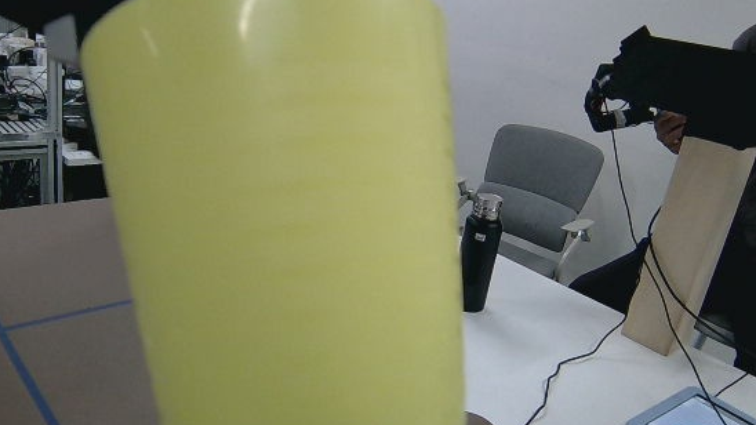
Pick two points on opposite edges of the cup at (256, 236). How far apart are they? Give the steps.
Real size: about 6.7 cm
Endpoints: (127, 264), (452, 194)
Size in pixels = sqrt((452 - 127)^2 + (264 - 194)^2) = 332 px
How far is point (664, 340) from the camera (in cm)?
117.5
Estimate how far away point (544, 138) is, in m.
2.470
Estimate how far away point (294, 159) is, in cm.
11.0
